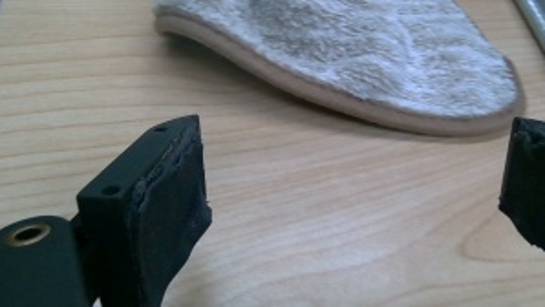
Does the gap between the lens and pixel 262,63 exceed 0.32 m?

no

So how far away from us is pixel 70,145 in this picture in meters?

around 0.142 m

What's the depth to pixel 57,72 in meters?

around 0.162 m

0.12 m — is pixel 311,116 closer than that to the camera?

no

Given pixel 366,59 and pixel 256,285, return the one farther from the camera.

pixel 366,59

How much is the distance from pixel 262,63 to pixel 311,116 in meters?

around 0.029 m

